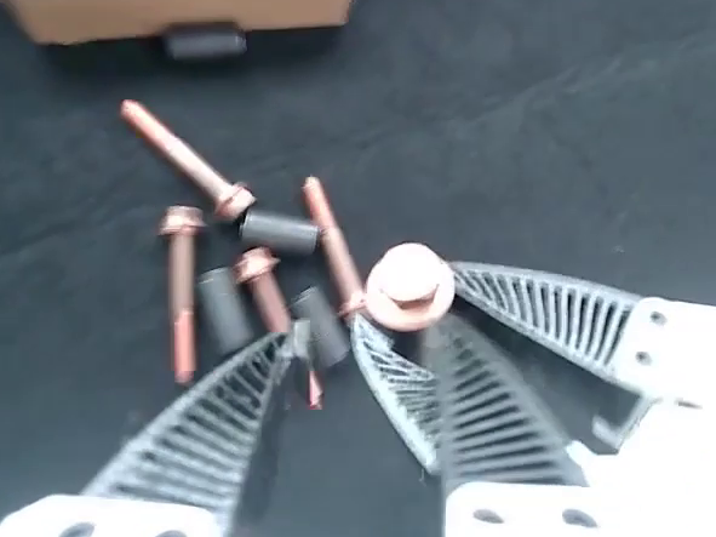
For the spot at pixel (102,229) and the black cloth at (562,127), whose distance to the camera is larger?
the black cloth at (562,127)
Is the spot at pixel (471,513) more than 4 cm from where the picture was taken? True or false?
true
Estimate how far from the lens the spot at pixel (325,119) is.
24.0 cm
